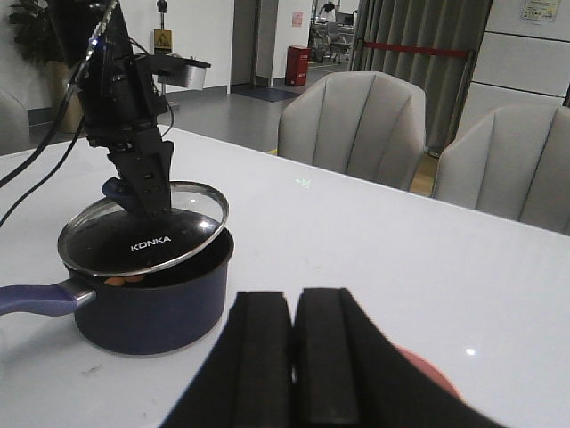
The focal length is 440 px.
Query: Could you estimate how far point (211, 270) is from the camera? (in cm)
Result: It's 42.7 cm away.
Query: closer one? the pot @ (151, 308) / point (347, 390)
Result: That would be point (347, 390).
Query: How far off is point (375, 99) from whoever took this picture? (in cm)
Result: Depth: 142.0 cm.
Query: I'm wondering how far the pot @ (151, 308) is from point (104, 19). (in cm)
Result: Roughly 24.8 cm in a straight line.
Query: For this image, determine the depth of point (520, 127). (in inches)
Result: I'd estimate 47.7 in.
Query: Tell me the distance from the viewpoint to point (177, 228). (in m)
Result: 0.456 m from the camera.
